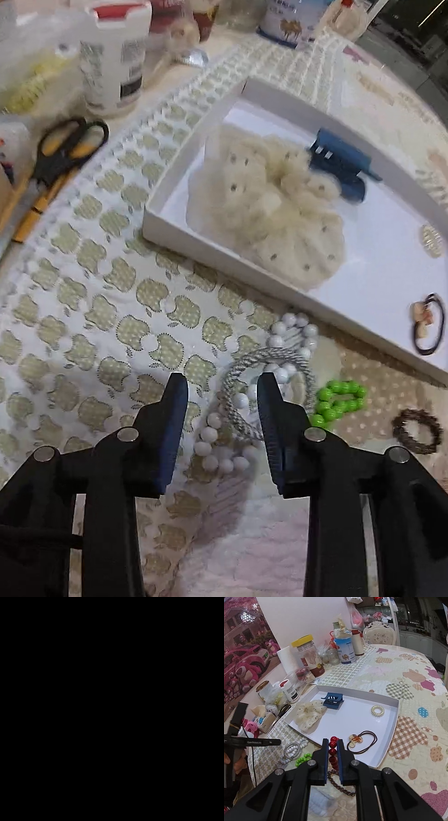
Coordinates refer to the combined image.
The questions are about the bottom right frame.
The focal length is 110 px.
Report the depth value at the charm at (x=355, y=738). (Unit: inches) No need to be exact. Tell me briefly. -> The charm at (x=355, y=738) lies at roughly 10 inches from the camera.
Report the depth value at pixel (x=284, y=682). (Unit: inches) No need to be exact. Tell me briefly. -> Pixel (x=284, y=682) lies at roughly 16 inches from the camera.
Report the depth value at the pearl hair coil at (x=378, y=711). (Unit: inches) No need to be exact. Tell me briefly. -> The pearl hair coil at (x=378, y=711) lies at roughly 12 inches from the camera.
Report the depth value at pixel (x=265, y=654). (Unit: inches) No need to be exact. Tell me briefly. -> Pixel (x=265, y=654) lies at roughly 16 inches from the camera.
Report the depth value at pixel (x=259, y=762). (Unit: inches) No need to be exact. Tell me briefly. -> Pixel (x=259, y=762) lies at roughly 11 inches from the camera.
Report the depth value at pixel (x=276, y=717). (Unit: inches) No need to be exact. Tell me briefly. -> Pixel (x=276, y=717) lies at roughly 17 inches from the camera.
